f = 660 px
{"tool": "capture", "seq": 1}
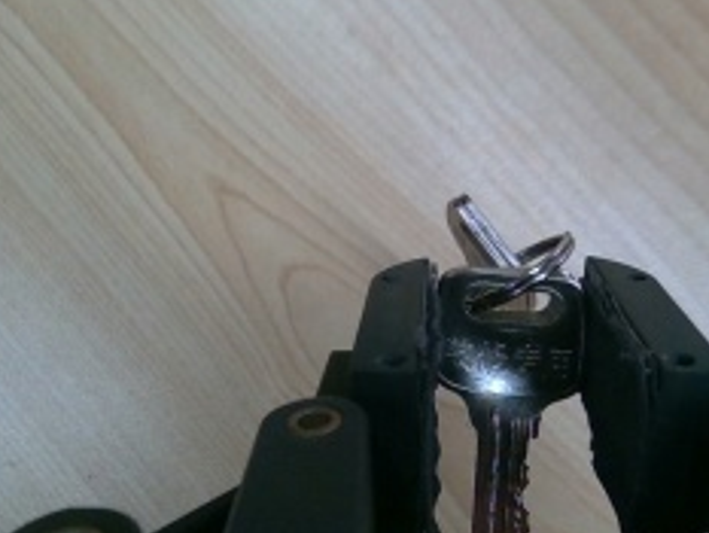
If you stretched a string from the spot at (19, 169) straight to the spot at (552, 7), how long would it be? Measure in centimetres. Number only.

15

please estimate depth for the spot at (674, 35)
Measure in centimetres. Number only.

18

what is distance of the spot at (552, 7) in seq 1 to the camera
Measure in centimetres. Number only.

18

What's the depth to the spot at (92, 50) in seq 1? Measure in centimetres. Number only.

19

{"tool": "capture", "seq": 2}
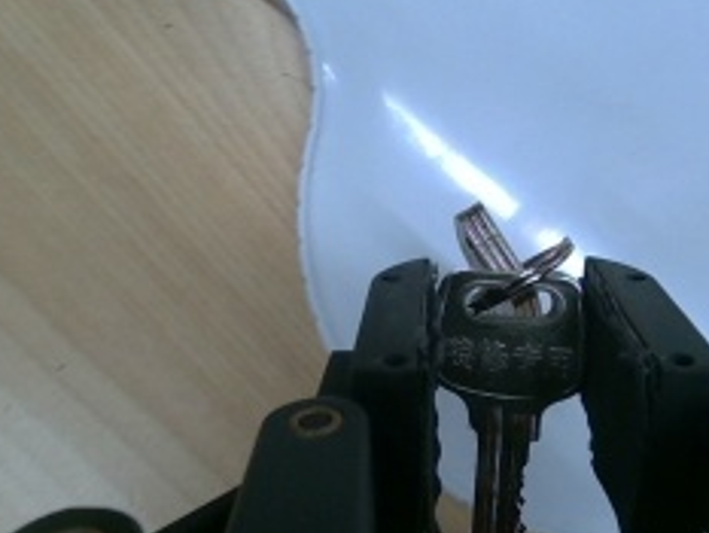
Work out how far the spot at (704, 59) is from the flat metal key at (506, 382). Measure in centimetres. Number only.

13

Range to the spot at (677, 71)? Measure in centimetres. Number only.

17

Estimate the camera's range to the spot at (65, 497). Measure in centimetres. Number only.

19

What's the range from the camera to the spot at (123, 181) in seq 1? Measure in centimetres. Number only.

19

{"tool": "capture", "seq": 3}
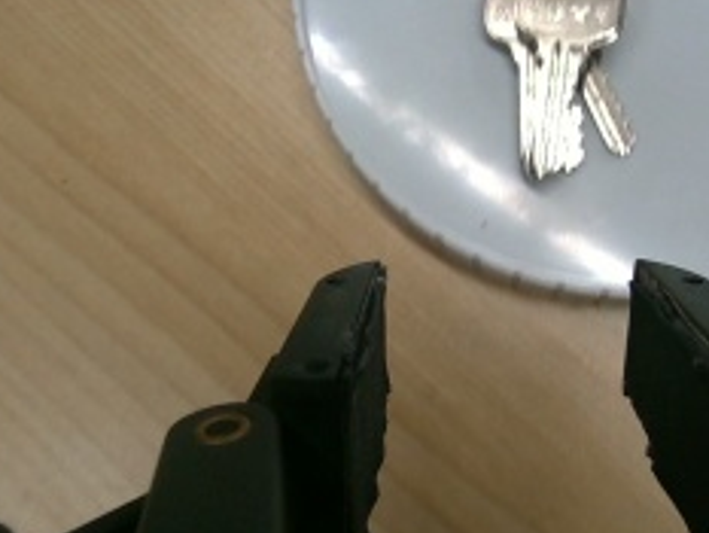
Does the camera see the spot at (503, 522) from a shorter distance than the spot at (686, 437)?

no

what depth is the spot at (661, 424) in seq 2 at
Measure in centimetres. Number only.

7

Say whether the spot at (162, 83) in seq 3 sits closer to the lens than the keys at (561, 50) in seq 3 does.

no

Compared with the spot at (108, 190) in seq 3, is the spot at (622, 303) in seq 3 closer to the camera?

yes

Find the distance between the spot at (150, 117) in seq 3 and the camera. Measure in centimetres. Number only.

19

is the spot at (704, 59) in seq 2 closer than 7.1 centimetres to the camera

no

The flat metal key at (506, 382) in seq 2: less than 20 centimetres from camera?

yes

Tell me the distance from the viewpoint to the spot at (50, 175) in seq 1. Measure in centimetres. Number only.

19

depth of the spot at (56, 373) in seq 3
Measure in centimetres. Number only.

19

